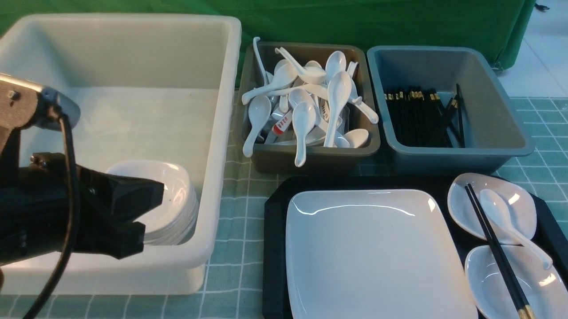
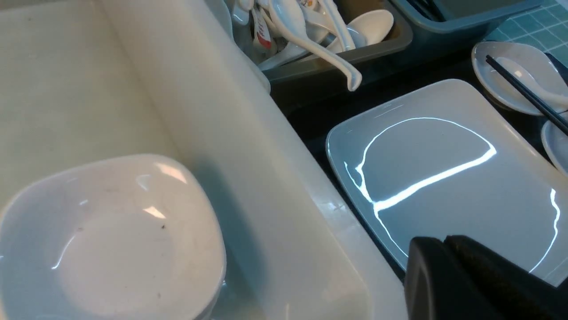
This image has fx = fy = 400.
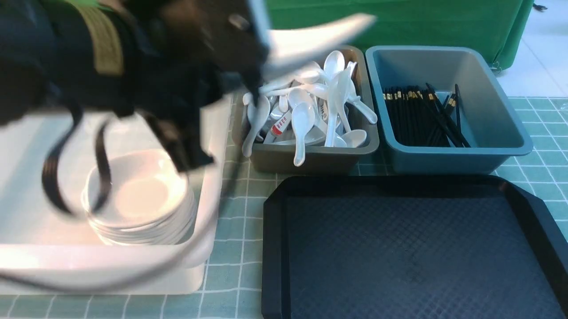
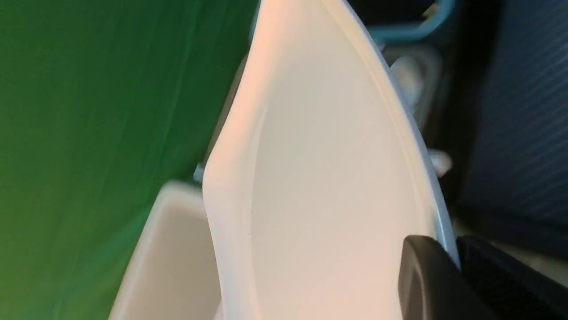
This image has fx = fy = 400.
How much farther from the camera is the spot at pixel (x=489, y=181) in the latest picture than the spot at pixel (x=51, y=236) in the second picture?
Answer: 6.6 inches
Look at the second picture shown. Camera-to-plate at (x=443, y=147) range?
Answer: about 17.8 inches
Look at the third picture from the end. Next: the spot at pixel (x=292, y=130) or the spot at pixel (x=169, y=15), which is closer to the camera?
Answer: the spot at pixel (x=292, y=130)
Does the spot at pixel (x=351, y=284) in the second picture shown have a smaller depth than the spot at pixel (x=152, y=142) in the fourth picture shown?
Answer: yes
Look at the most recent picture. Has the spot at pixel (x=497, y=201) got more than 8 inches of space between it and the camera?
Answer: yes
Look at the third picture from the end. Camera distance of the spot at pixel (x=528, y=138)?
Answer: about 19.3 inches
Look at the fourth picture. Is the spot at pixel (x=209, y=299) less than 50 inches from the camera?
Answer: yes
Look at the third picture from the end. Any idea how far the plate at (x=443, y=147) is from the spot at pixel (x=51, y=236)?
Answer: about 15.2 inches
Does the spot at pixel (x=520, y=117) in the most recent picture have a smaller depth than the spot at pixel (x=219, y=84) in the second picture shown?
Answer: no
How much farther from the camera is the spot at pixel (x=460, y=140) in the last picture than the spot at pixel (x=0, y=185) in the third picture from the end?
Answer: 4.1 inches
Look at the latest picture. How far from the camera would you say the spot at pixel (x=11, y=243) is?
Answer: about 16.8 inches
